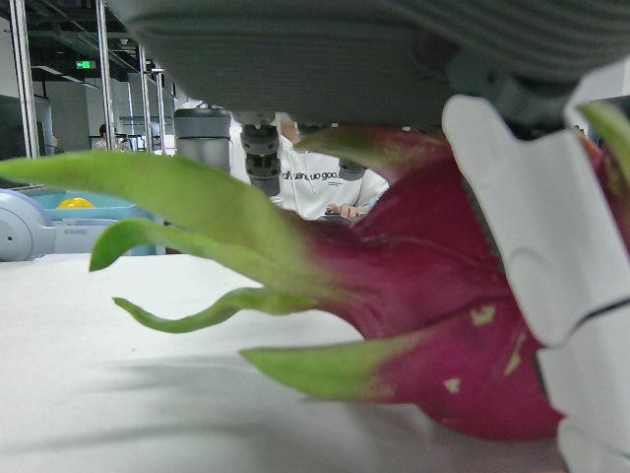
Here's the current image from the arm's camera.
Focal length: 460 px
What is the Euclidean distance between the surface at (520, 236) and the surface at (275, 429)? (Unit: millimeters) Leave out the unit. 126
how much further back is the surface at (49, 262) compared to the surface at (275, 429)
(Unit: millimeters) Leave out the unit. 243
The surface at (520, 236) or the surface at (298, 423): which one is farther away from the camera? surface at (298, 423)
